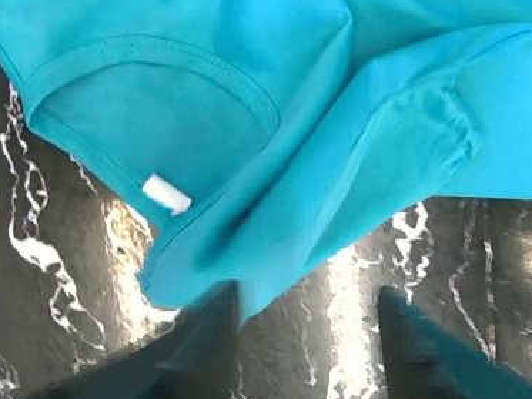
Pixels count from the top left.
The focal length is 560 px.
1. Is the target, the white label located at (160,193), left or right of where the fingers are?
left
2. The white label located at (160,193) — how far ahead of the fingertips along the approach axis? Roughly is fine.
135 millimeters
